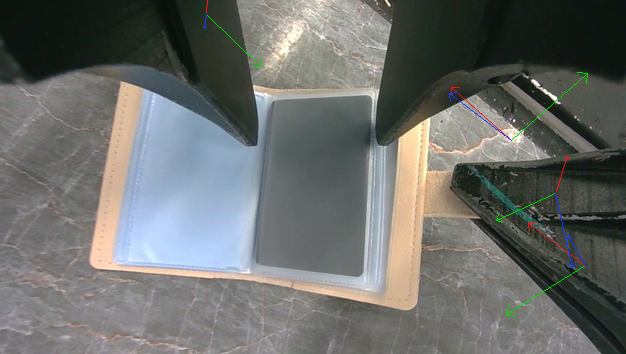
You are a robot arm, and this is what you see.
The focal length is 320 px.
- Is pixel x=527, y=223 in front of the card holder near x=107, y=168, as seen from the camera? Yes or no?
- Yes.
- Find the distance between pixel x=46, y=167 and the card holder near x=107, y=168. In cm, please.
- About 2.7 centimetres.
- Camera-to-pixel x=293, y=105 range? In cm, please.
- About 16.6 centimetres.
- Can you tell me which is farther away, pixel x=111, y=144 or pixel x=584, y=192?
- Pixel x=111, y=144.
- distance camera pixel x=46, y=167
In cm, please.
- About 15.2 centimetres.
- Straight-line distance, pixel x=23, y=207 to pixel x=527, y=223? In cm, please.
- About 21.4 centimetres.
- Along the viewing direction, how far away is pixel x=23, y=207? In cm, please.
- About 14.9 centimetres.
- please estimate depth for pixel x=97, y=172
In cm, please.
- About 15.7 centimetres.
